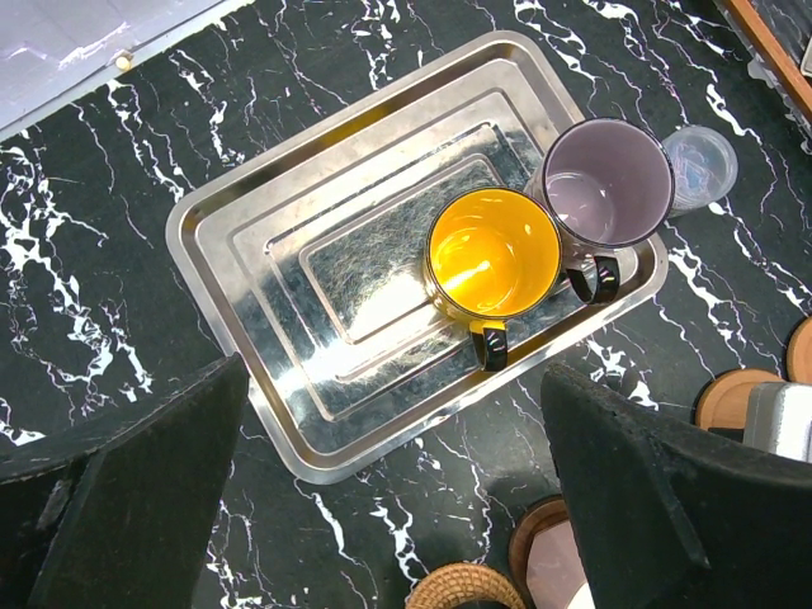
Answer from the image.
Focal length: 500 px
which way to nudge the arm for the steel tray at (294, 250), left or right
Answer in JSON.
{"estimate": "left"}

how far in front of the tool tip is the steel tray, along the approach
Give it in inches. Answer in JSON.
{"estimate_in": 8.5}

